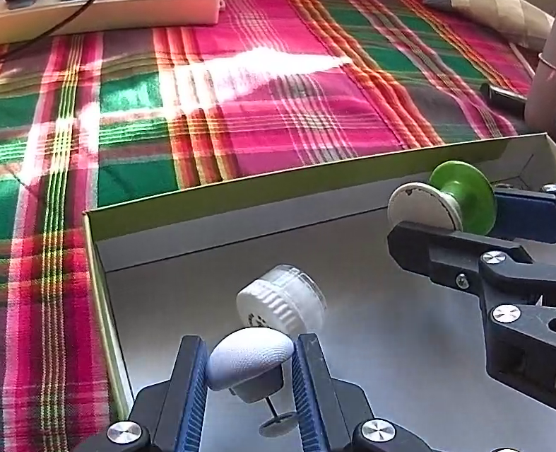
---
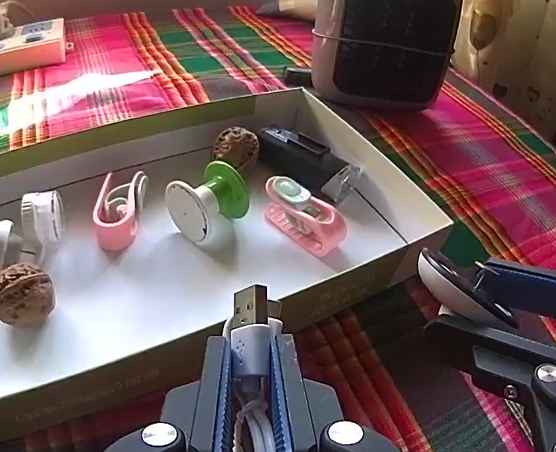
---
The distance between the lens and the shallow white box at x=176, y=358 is 15.0 cm.
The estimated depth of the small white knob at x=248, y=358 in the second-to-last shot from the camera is 10.6 cm.
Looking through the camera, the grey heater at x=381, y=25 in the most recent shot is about 30.0 cm away.
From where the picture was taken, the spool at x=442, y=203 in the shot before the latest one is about 14.2 cm away.
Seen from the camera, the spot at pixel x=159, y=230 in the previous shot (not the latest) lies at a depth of 15.0 cm.
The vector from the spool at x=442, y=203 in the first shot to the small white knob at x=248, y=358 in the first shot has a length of 8.4 cm.
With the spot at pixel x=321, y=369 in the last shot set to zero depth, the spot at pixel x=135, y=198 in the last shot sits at 3.8 cm.
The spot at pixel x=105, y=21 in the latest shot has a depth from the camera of 44.8 cm.
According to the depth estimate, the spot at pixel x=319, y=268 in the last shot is 22.3 cm from the camera.
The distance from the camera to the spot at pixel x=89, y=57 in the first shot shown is 25.4 cm.
